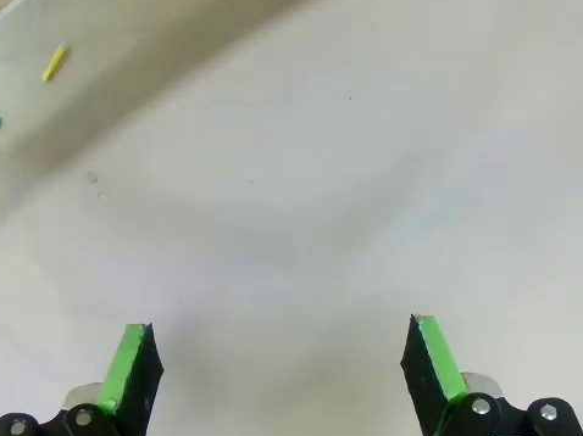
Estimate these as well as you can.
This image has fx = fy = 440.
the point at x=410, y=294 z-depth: 9.1 inches
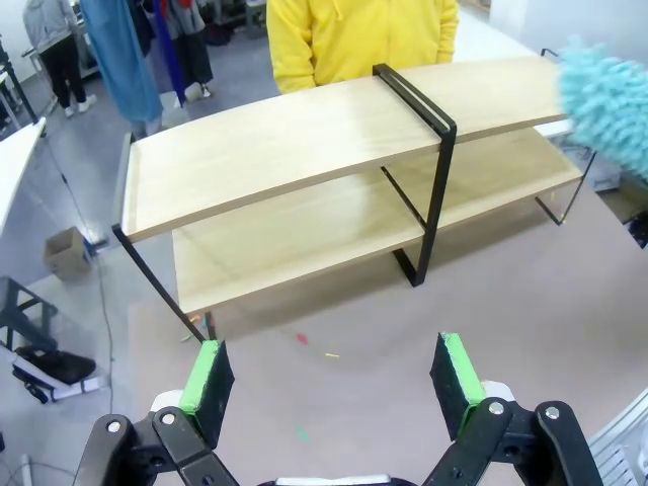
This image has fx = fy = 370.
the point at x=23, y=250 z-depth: 79.2 inches
